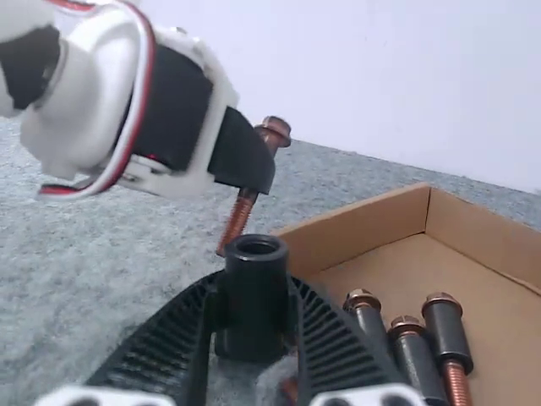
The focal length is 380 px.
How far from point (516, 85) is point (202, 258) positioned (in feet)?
1.040

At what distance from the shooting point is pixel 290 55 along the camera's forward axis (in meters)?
0.458

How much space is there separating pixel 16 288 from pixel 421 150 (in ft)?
1.239

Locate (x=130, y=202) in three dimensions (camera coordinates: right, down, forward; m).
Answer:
(-0.129, -0.001, 0.332)

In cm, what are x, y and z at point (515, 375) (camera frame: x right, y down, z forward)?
(11.6, 8.4, 18.6)

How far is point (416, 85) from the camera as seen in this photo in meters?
0.393

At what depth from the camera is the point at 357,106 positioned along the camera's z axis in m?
0.434

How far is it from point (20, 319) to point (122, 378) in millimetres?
177

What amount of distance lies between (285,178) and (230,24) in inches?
9.45

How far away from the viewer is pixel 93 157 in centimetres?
12.3

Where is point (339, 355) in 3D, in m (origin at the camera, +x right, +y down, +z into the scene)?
(0.014, 0.034, 0.086)

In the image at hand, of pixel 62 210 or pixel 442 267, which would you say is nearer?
pixel 442 267

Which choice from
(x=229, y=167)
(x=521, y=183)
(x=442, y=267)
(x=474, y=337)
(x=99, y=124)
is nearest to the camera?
(x=99, y=124)

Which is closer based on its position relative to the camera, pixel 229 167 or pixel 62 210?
pixel 229 167

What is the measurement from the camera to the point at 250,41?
48.1 cm

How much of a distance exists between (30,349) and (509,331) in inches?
10.01

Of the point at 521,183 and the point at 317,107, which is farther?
the point at 317,107

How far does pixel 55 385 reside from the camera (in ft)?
0.583

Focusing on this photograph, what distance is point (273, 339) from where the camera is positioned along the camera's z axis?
0.403 ft

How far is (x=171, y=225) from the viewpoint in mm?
302

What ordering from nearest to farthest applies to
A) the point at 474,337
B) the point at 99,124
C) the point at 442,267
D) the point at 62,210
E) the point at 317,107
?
1. the point at 99,124
2. the point at 474,337
3. the point at 442,267
4. the point at 62,210
5. the point at 317,107

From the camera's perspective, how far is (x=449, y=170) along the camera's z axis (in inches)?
15.88

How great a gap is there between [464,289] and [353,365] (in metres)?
0.186
